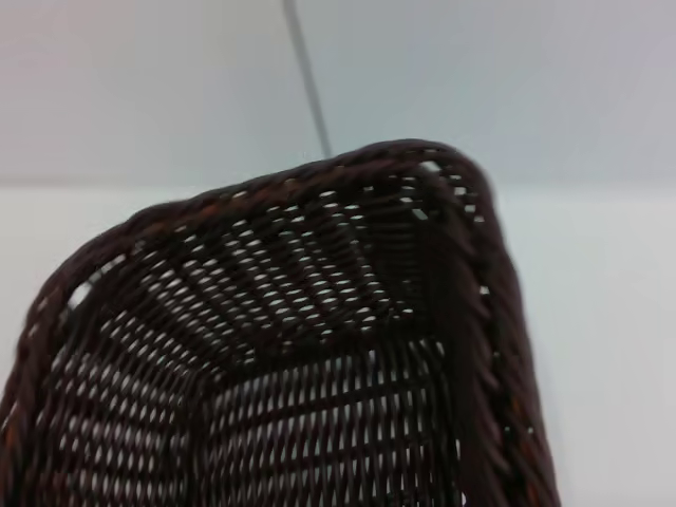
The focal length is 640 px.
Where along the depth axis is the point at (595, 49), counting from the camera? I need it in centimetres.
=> 34.4 centimetres.
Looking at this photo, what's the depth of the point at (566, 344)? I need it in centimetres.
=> 33.5 centimetres.
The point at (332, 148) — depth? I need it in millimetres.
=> 430 millimetres.
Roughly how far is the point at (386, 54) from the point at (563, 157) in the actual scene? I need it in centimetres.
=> 12.9 centimetres.
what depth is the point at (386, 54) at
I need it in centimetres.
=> 36.8 centimetres.
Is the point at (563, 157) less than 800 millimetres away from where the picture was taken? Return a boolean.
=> True
